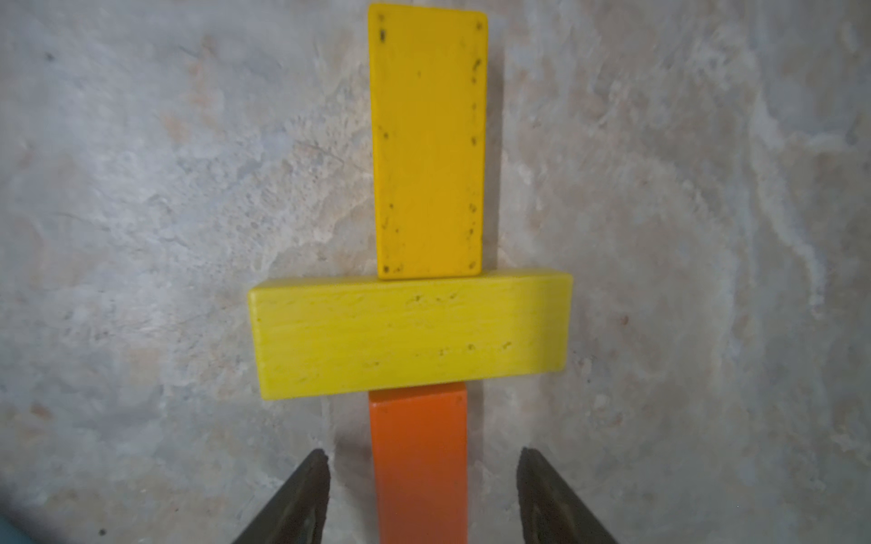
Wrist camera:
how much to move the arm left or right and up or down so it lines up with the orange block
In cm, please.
Translate 0.2cm left and 0.5cm up.
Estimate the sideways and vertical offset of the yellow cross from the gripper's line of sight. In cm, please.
Translate 0.4cm left and 4.0cm up.
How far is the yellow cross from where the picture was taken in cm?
8.5cm, roughly.
